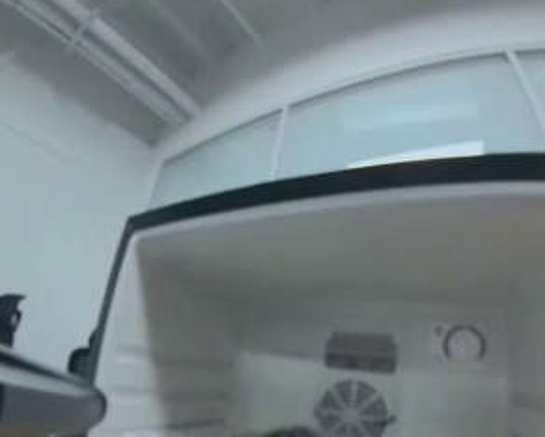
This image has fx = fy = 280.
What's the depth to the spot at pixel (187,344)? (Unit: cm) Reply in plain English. The depth is 28.1 cm.
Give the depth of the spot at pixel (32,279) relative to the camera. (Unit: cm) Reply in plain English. Estimated at 123.9 cm.
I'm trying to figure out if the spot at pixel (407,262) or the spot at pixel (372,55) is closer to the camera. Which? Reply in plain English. The spot at pixel (407,262), by the look of it.
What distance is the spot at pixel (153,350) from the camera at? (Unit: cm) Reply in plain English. Somewhere near 24.4 cm.
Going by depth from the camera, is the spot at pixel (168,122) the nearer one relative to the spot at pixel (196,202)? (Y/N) N
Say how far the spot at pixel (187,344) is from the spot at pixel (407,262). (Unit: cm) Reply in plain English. Estimated: 23.9 cm.
